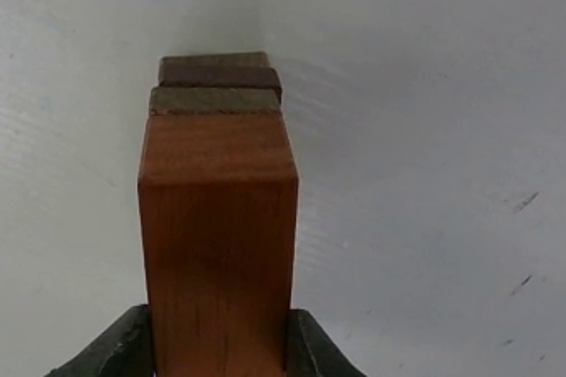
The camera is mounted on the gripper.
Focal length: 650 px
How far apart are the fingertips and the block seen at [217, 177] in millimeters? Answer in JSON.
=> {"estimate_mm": 42}
